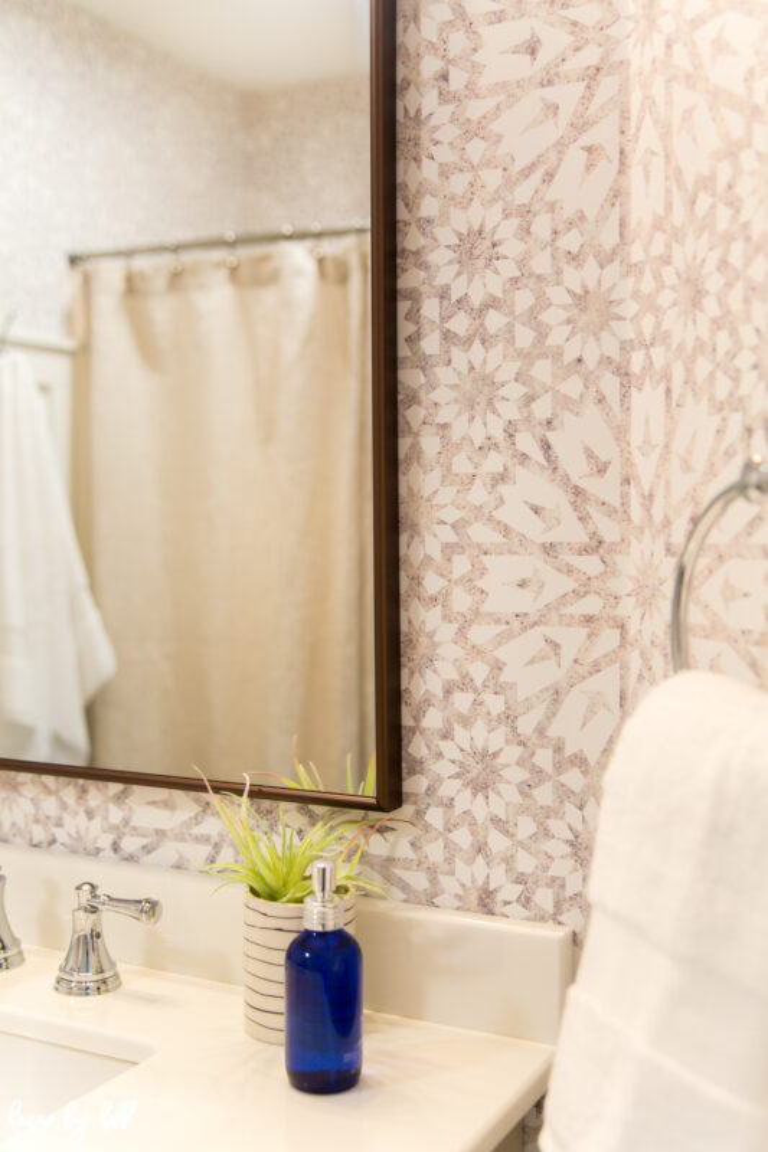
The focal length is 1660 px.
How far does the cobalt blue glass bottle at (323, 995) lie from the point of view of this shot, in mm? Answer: 1401
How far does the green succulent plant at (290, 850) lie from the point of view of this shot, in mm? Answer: 1536
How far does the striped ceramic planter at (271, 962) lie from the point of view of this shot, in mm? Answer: 1505
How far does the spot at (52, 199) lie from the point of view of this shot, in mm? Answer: 1737
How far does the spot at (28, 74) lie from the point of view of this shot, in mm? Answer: 1757
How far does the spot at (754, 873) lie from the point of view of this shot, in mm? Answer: 1111
